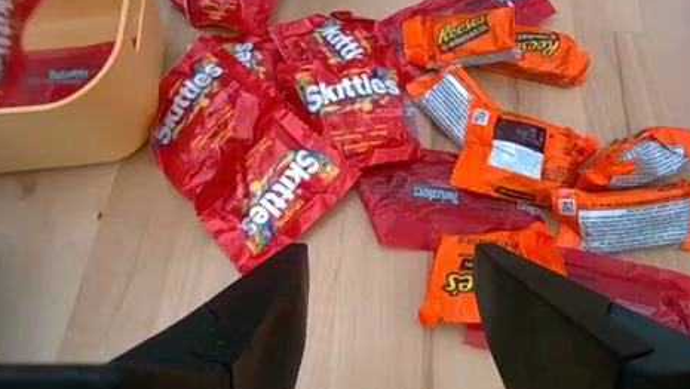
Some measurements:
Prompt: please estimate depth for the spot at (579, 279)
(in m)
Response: 0.244 m.

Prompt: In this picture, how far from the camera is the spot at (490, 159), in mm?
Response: 256 mm.

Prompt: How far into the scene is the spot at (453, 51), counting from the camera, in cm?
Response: 29.5 cm.

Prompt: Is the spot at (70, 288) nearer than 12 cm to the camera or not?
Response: No.

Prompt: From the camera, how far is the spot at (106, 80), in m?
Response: 0.228 m.

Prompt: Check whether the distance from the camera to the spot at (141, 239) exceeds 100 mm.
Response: Yes.

